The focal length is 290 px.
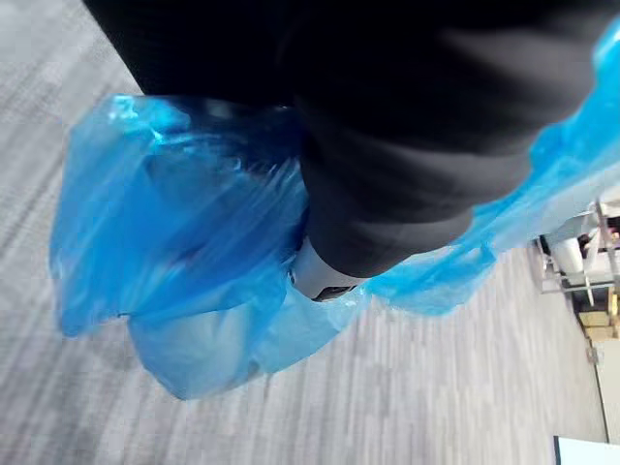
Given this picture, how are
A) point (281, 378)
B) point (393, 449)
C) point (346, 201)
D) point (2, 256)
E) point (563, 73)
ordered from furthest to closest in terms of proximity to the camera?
point (393, 449) > point (281, 378) > point (2, 256) > point (346, 201) > point (563, 73)

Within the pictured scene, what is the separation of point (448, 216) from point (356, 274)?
0.038 m

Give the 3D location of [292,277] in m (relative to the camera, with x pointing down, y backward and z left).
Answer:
(0.016, -0.130, 0.011)

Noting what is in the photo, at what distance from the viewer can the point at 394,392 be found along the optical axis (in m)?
1.089

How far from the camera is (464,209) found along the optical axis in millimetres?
69

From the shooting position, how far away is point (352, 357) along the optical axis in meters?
0.960

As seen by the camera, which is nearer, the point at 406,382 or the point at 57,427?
the point at 57,427

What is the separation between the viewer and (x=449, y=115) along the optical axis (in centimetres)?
5.2

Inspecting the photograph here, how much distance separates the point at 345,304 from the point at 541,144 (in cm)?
10.9

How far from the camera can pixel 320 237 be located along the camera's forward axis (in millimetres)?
91

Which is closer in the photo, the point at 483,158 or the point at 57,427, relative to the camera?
the point at 483,158

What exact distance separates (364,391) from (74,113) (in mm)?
1049

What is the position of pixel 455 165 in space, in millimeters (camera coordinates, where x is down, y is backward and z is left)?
(-15, -58, -28)

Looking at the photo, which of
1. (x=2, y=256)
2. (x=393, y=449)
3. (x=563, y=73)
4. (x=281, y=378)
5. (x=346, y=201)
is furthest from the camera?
(x=393, y=449)

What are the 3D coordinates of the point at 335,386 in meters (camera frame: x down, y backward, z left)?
(0.439, -0.886, -0.056)

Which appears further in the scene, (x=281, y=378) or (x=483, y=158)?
(x=281, y=378)

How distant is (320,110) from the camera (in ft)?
0.205

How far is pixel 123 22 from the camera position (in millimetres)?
74

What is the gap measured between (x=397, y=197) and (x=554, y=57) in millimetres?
33

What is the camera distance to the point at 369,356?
102.5 centimetres

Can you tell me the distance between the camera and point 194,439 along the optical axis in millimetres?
581

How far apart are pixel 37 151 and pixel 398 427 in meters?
1.275

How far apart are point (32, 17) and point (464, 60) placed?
816mm
